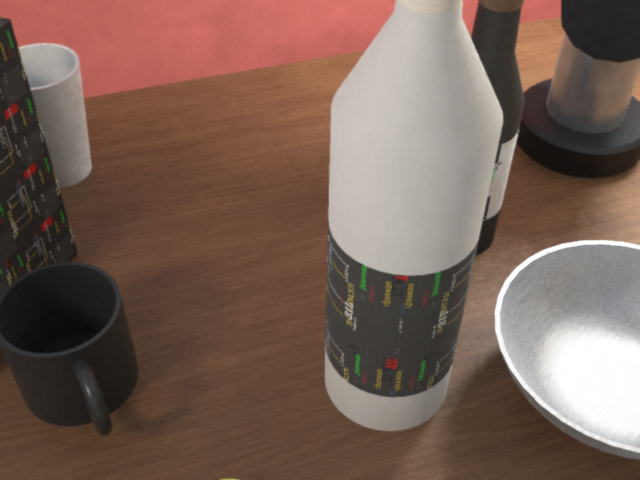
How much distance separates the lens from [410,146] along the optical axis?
0.379 metres

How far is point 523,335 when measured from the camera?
0.578 meters

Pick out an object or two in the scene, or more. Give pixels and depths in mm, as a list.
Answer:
- mug (64, 323): 584 mm

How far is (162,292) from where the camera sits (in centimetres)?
63.1

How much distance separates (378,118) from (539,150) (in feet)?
1.298

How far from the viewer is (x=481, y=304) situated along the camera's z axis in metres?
0.626

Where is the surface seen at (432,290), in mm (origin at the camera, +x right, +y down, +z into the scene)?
(63, 28, 447)

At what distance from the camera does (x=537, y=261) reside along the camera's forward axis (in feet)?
1.923

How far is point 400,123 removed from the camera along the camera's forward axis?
0.377 meters

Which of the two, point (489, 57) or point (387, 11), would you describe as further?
point (387, 11)

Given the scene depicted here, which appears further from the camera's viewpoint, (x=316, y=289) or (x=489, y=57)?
(x=316, y=289)

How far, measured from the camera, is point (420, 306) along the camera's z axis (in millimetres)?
454

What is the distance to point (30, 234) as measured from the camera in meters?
0.593

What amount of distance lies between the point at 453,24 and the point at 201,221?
37.2cm

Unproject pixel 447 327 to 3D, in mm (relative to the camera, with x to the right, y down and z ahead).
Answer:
(77, 53, 482)

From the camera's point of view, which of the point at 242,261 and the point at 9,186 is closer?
the point at 9,186

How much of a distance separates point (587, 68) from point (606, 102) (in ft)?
0.126

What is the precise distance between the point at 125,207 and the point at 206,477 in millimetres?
276
